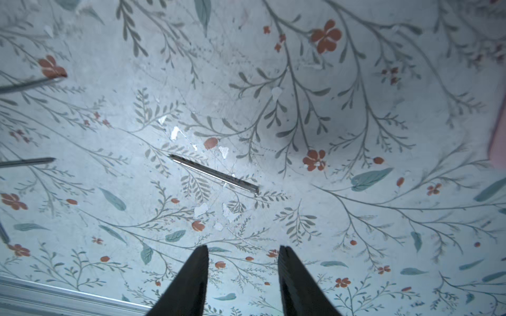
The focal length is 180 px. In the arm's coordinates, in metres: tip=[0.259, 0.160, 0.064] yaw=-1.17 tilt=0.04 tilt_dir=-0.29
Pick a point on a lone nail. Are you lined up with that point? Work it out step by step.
Lone nail: pixel (213, 174)
Spot straight below the gripper: (245, 188)
Offset right in the image ~ -0.026 m
Offset up in the image ~ 0.014 m
Image right, in the arm's axes = (cos(yaw), sin(yaw)) = (cos(-1.17), sin(-1.17)) = (0.390, -0.921)
Image up, in the arm's axes = (-sin(yaw), cos(yaw)) = (0.921, 0.390)
Move = offset right * image right + offset up * image up = -0.026 * (0.390, -0.921) + 0.014 * (0.921, 0.390) = (0.003, 0.029) m
Goal = tip + move = (0.259, 0.160) + (0.003, 0.029) = (0.262, 0.189) m
Distance to move = sqrt(0.003**2 + 0.029**2) = 0.029 m
Lined up (within 0.02 m)? 0.029 >= 0.02, so no
